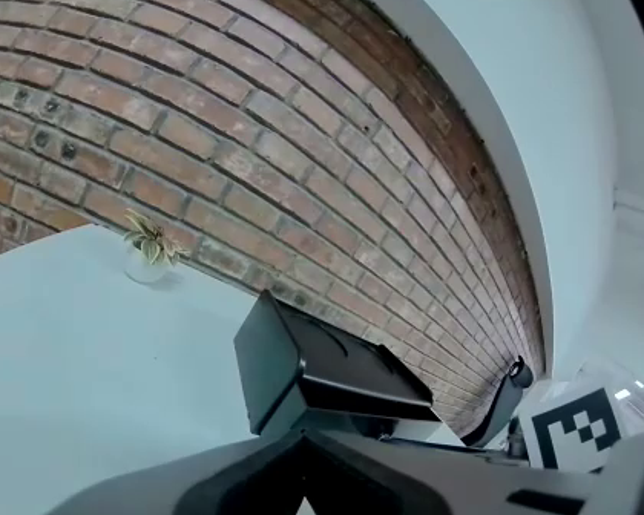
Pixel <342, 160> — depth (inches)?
19.2in from the camera.
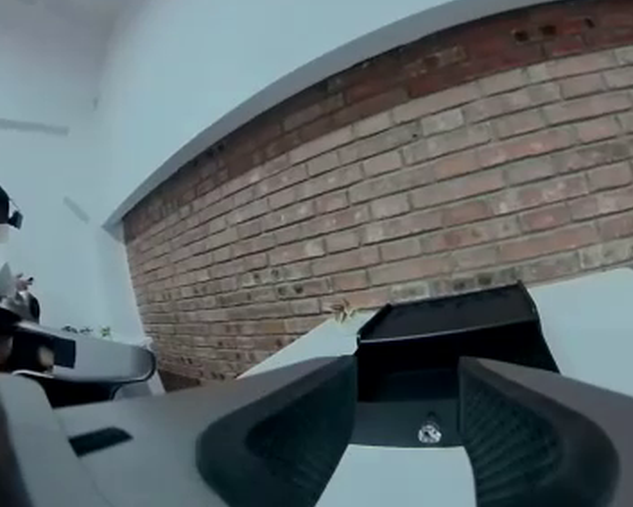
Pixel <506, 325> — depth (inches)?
10.1in from the camera.
